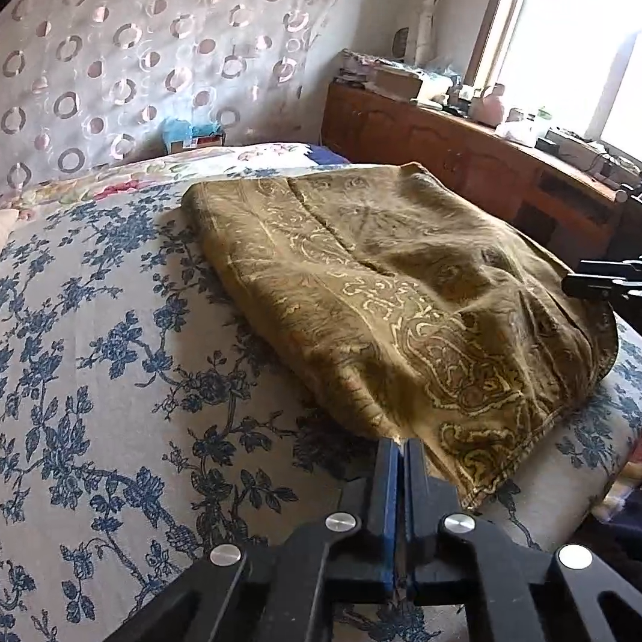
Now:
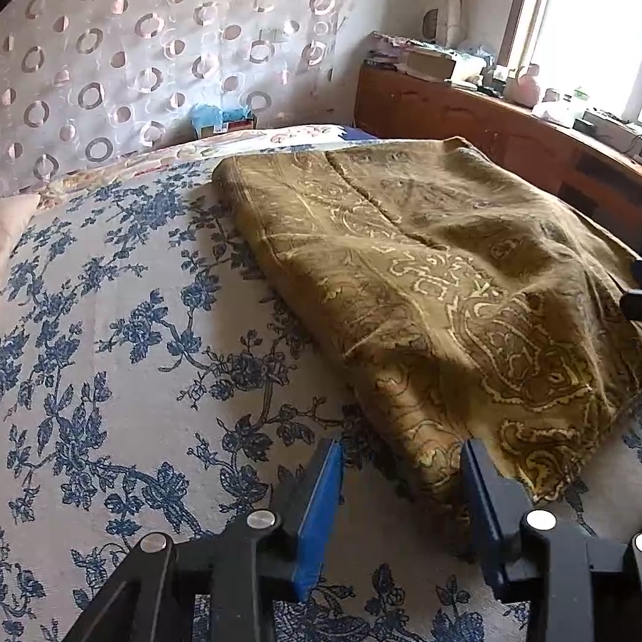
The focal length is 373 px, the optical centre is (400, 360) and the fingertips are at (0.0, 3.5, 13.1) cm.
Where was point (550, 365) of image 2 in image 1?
[484, 375]
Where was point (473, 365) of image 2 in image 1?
[416, 373]
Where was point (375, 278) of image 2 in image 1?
[329, 295]
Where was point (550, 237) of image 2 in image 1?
[491, 263]
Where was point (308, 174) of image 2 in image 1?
[271, 200]
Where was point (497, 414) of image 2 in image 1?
[437, 417]
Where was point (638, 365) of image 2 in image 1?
[570, 376]
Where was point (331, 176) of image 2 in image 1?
[292, 203]
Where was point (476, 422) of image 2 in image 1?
[419, 423]
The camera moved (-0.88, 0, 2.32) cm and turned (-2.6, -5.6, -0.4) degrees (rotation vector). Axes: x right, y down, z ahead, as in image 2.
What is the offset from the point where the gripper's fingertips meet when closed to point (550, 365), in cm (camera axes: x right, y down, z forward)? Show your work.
Match in image 1: (484, 375)
Lens distortion: too large to triangulate
Estimated depth ≈ 15.6 cm
Right of the camera ≈ 6.7 cm
Down from the camera ≈ 0.2 cm
From the fingertips = (right, down, depth) - fingertips = (6.7, 0.2, 15.6) - (0.0, 3.5, 13.1) = (6.7, -3.3, 2.5) cm
Would the fingertips close on that exact spot? no
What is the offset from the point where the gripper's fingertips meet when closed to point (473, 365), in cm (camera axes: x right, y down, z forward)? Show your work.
Match in image 1: (416, 373)
Lens distortion: too large to triangulate
Estimated depth ≈ 14.7 cm
Right of the camera = (x - centre x) * depth / focal length = (473 - 400) * 14.7 / 373 = 2.9 cm
Down from the camera = (y - centre y) * depth / focal length = (365 - 360) * 14.7 / 373 = 0.2 cm
From the fingertips = (right, down, depth) - fingertips = (2.9, 0.2, 14.7) - (0.0, 3.5, 13.1) = (2.9, -3.3, 1.6) cm
Would the fingertips close on that exact spot? no
